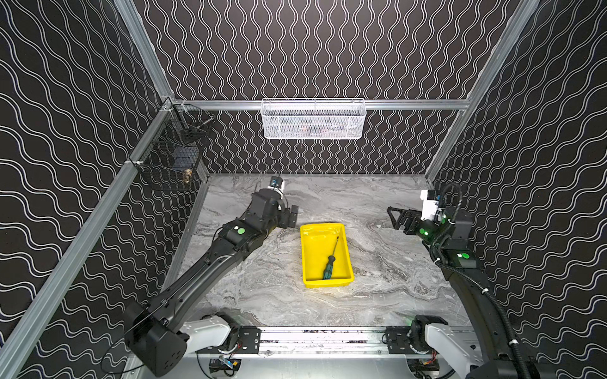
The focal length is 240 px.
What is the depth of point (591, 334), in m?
0.539
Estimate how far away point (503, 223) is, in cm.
79.6
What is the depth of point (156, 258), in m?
0.872
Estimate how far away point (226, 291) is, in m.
0.863
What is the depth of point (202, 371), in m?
0.708
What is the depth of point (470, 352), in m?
0.515
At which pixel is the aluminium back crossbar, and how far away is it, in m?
(176, 104), 0.929 m
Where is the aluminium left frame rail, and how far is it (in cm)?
(70, 253), 53.0 cm
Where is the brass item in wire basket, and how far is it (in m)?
(186, 175), 0.836 m
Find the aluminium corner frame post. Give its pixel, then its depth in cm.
(462, 117), 97.6 cm
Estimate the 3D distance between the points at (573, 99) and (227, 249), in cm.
90.0
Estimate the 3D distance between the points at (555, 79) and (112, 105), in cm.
120.9
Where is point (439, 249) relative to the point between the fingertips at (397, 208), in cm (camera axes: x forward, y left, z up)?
-18.9, -3.0, -9.3
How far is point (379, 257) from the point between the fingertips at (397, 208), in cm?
26.4
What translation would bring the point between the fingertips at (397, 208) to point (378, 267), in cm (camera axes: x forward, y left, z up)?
14.2, 1.9, -23.5
